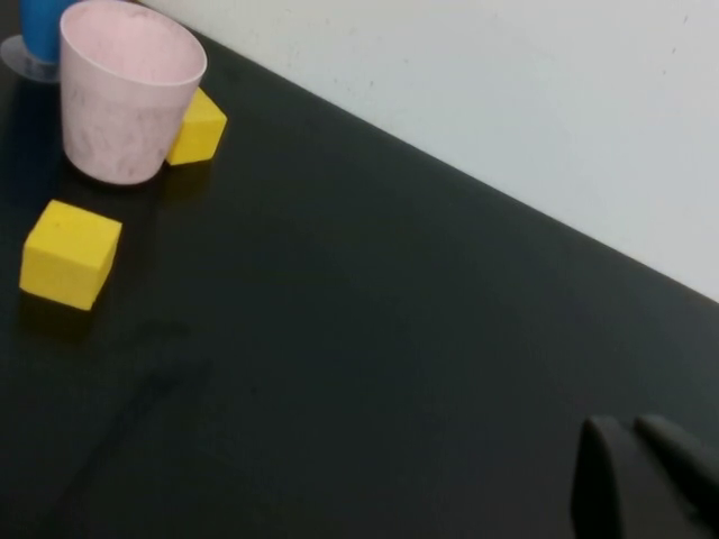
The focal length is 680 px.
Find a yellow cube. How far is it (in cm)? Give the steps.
Position in the image: (71, 246)
Endpoints: (53, 299), (83, 210)
Apparent size = sqrt((83 - 53)^2 + (299 - 210)^2) = 94 px
True size: about 5.1 cm
Distance from the camera = focal length * true size / apparent size = 680 * 5.1 / 94 = 36.9 cm
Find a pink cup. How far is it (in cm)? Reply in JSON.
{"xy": [133, 66], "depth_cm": 46.1}
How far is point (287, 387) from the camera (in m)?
0.398
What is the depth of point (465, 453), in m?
0.424
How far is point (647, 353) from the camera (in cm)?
58.3
